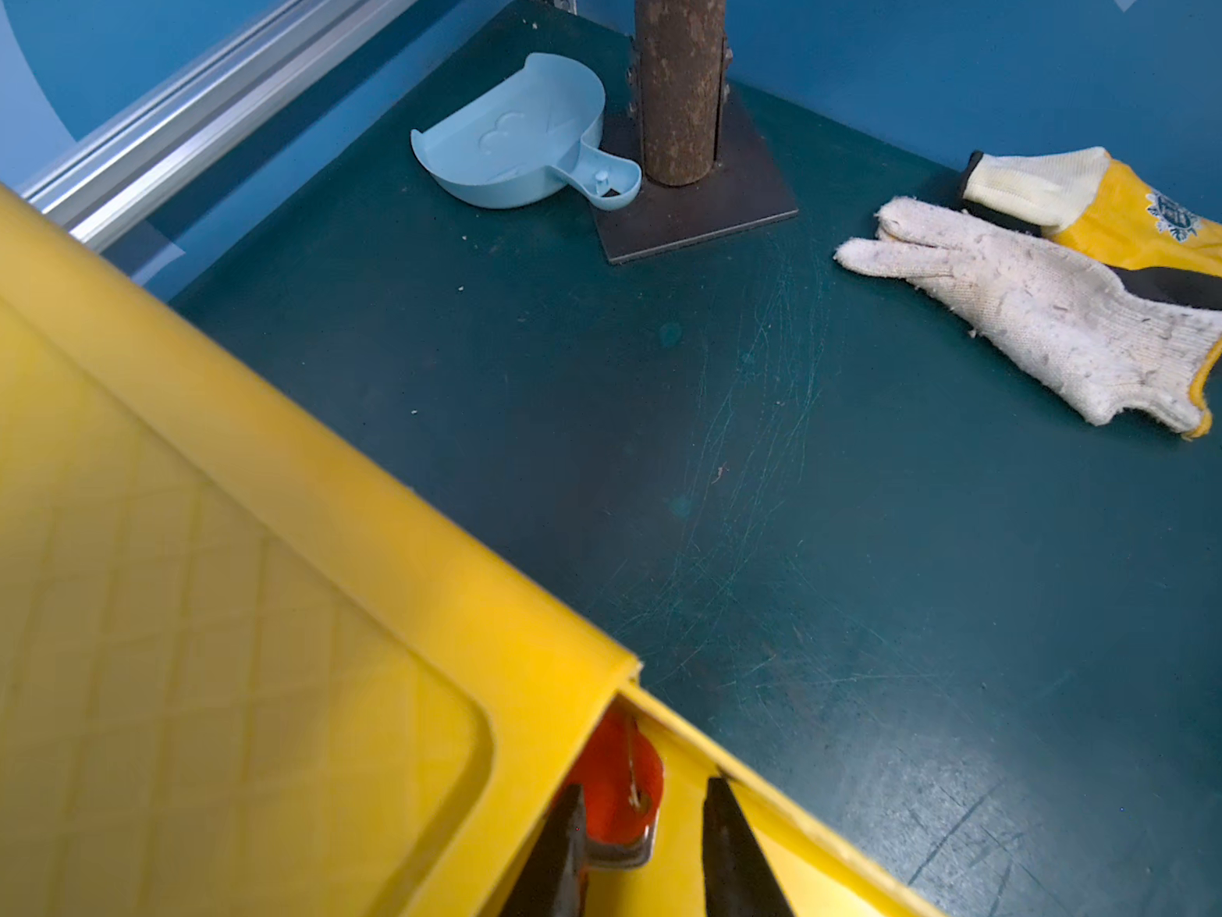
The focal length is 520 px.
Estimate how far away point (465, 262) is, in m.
0.360
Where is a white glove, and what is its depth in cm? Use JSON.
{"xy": [1040, 307], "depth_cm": 31.6}
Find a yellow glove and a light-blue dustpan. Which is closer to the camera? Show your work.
Yellow glove: at (1171, 234), depth ~ 33.2 cm
Light-blue dustpan: at (514, 136), depth ~ 38.9 cm
Depths: 33.2 < 38.9
Closer to the camera: yellow glove
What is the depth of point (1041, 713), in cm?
25.9
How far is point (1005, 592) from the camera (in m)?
0.279
